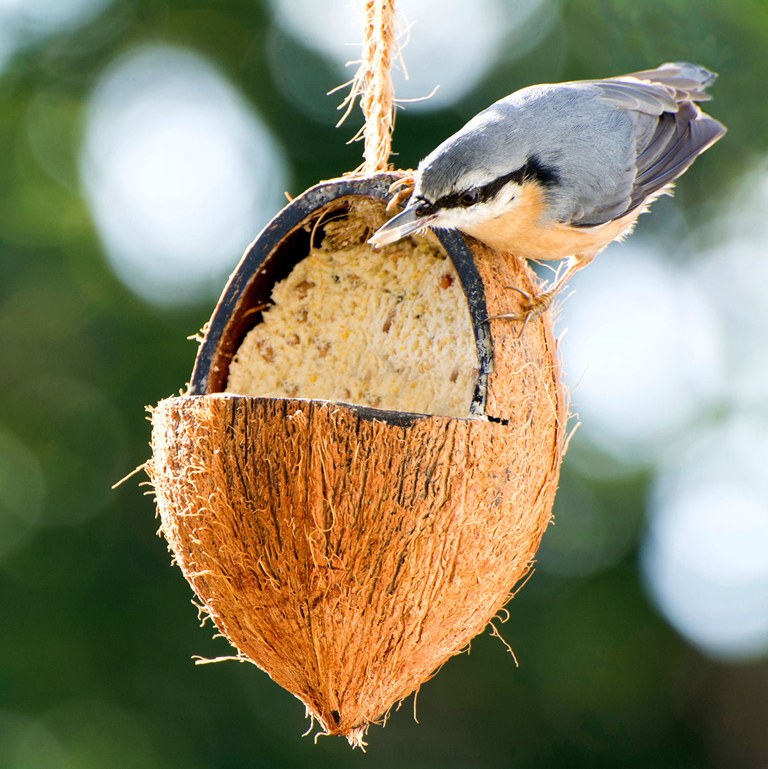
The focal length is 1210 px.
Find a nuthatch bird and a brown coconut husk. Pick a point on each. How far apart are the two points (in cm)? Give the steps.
Nuthatch bird: at (562, 168), depth ≈ 34.1 cm
Brown coconut husk: at (366, 517), depth ≈ 30.1 cm
Offset in the image plane ≈ 10.9 cm
Depth offset = 34.1 - 30.1 = 4.0 cm
Total distance = sqrt(offset in the image plane^2 + depth offset^2) = sqrt(10.9^2 + 4.0^2) = 11.6 cm
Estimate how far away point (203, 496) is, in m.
0.312
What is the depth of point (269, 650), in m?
0.322
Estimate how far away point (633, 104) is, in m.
0.369
